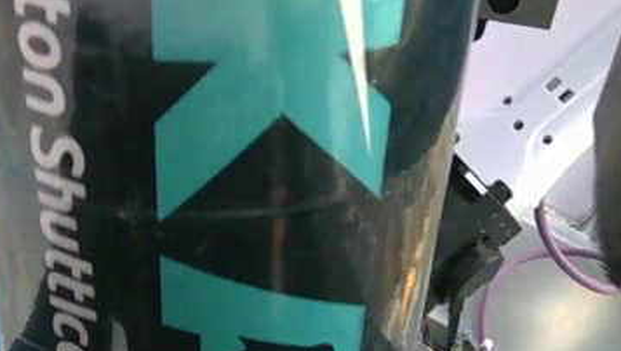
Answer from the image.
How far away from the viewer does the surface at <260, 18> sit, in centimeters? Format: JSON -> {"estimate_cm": 6.7}
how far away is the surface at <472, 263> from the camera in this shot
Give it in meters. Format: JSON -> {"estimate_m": 0.463}
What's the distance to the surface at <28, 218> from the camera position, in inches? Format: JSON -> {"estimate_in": 3.0}
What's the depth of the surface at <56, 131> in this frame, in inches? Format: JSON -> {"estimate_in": 2.8}
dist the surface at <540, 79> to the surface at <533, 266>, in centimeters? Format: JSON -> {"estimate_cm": 32.0}
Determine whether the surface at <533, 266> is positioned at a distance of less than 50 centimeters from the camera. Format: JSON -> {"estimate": false}
